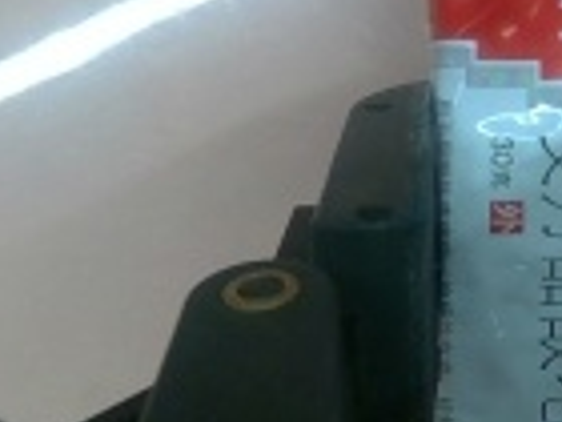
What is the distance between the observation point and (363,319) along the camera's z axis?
7.6 cm

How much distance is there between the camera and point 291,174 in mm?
116

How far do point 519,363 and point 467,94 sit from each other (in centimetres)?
2.8

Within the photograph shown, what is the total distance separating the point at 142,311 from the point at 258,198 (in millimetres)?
21

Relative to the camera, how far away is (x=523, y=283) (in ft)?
0.285

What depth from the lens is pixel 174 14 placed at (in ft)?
0.391

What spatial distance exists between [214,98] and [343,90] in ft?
0.055

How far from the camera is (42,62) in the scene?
0.122 metres

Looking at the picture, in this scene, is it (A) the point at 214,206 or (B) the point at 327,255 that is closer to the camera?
(B) the point at 327,255

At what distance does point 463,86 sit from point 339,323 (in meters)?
0.031

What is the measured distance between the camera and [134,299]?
0.120m

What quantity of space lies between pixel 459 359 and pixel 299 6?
52 millimetres

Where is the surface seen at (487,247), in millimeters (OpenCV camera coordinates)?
(21, 4, 88)

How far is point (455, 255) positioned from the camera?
9.0 centimetres

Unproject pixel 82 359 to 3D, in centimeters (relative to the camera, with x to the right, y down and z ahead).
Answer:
(-2.5, 1.9, 12.1)

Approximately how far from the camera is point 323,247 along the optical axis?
75 millimetres

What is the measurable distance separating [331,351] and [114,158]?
2.43 inches

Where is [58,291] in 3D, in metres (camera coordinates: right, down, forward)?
(-0.028, 0.010, 0.122)

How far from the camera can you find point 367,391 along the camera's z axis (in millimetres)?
79

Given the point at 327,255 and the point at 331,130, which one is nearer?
the point at 327,255
